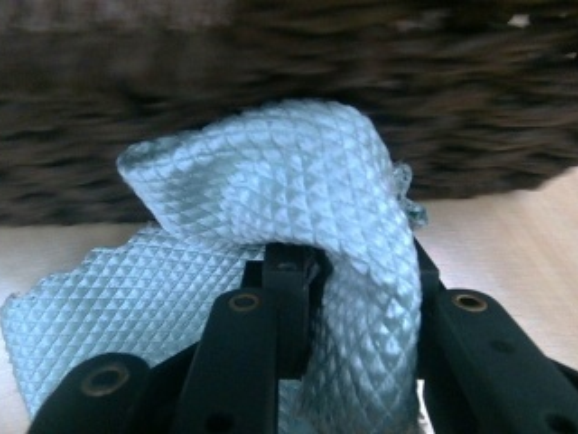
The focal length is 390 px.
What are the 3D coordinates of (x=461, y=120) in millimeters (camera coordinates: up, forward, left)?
(19, 78, -35)

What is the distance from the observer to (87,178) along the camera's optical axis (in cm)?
9.1

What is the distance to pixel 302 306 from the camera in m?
0.08

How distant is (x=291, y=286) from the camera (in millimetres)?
76

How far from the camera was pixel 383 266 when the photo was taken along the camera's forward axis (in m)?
0.07

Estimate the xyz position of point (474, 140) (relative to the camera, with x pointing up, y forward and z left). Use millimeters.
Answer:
(17, 87, -42)

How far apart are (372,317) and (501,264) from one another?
71 mm

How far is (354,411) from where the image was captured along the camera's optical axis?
69mm

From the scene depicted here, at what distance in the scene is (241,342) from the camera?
0.06 m

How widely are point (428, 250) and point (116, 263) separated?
88 millimetres

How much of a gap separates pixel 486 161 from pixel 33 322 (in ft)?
0.37

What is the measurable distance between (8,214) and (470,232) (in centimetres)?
13.5

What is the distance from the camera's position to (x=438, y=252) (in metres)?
0.12

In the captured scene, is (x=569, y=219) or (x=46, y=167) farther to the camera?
(x=569, y=219)

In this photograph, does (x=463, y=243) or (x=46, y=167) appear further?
(x=463, y=243)

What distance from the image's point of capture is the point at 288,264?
7.7cm

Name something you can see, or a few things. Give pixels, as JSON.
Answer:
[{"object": "pale blue textured cloth", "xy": [277, 190]}]
